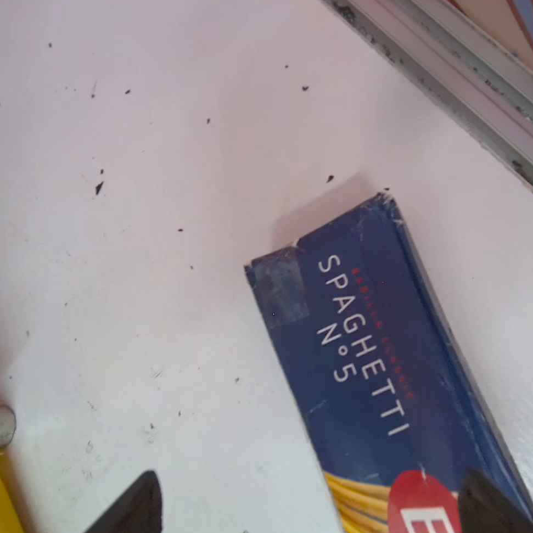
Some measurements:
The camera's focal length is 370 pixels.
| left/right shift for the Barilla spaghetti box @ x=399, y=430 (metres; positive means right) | +0.04 |
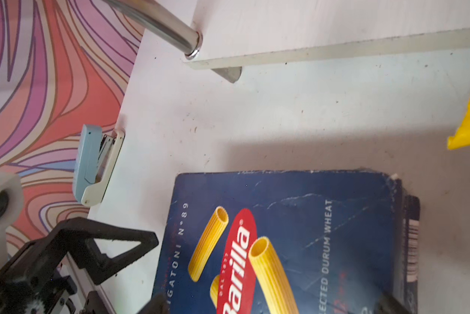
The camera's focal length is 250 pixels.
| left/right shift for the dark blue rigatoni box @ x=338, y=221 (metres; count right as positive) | +0.04 |
